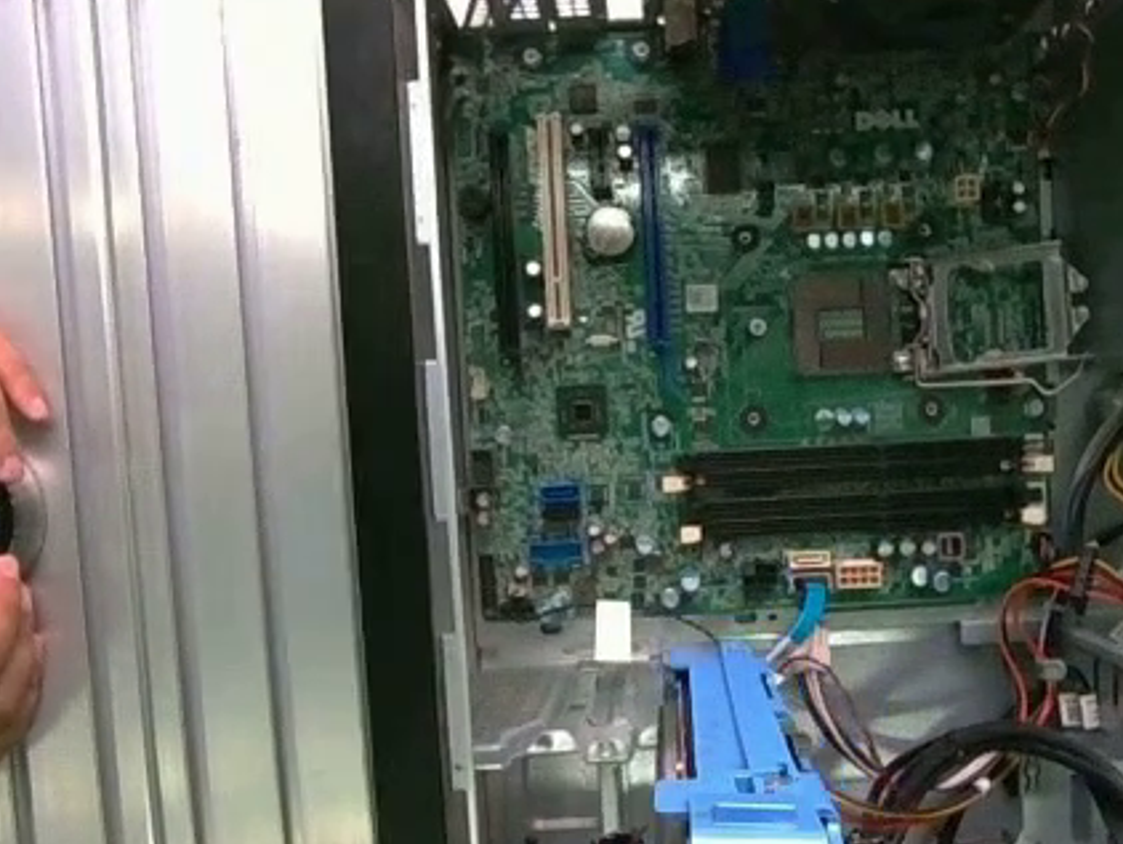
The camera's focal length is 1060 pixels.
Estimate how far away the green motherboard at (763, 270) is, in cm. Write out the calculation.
Physical span ≈ 21.6 cm
Opposite edges: (754, 81), (779, 602)
Span in the image = √((779 − 754)² + (602 − 81)²) = 522 px
Depth = focal length × physical span / span in the image = 1060 × 21.6 / 522 = 43.9 cm
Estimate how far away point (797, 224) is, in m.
0.43
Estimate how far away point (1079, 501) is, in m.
0.44
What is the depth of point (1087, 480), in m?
0.43
